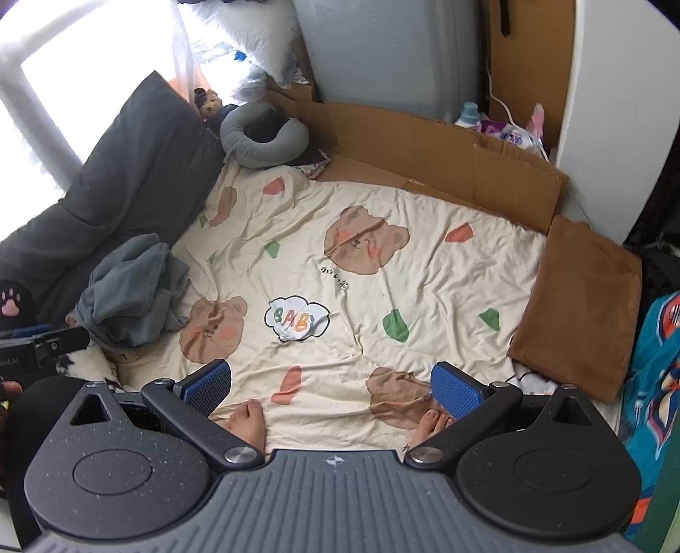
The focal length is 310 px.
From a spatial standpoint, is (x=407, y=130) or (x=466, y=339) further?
(x=407, y=130)

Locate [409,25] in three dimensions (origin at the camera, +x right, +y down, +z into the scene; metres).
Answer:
(0.180, -0.642, 0.555)

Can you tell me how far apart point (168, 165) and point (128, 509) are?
1.05 metres

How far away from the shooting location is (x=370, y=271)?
75.5 centimetres

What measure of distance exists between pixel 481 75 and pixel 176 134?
3.279 ft

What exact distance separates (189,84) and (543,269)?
3.825 feet

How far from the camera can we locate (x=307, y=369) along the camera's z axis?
0.65 metres

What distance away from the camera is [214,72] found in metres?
0.92

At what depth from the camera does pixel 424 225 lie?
2.607 ft

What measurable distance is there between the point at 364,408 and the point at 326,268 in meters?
0.36

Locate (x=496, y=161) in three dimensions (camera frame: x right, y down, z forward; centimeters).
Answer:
(37.4, -30.0, 62.8)

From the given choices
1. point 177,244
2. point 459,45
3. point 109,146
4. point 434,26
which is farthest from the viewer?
point 177,244

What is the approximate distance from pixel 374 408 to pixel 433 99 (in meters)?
0.77

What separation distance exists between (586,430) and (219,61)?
135.1 cm

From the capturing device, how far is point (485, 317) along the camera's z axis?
62.9 cm

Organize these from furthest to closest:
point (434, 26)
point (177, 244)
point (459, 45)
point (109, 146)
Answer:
point (177, 244), point (109, 146), point (459, 45), point (434, 26)

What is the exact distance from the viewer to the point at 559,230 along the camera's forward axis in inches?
21.68

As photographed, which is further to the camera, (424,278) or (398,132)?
(398,132)

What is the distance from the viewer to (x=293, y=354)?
0.68m

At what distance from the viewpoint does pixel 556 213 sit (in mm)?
626

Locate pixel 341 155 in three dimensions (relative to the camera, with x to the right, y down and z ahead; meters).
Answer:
(0.022, -0.482, 1.069)

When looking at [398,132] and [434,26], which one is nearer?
[434,26]

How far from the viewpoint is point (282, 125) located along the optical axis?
0.99 m
